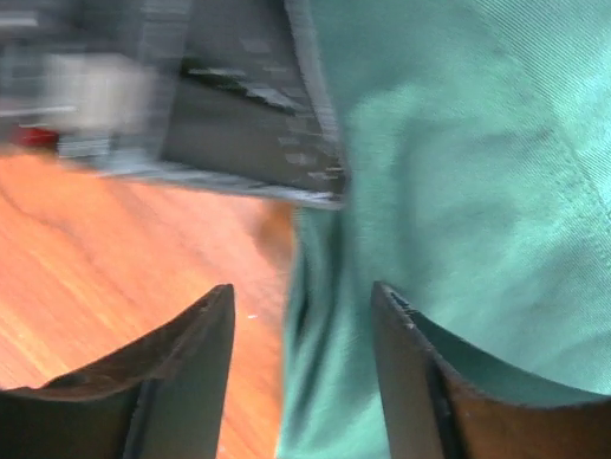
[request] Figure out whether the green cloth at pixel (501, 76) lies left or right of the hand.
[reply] Right
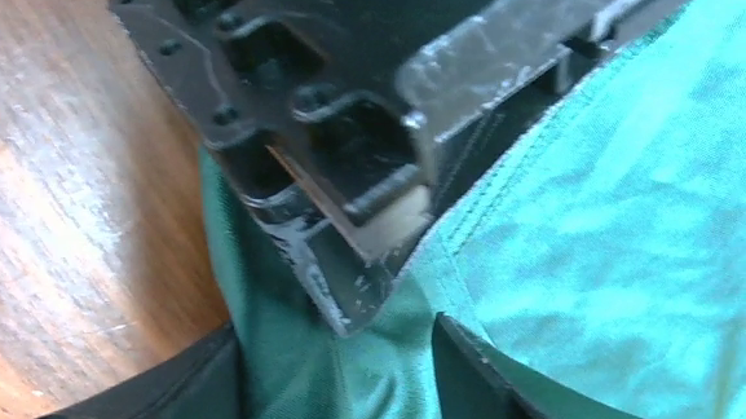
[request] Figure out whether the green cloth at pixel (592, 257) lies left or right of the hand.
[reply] Right
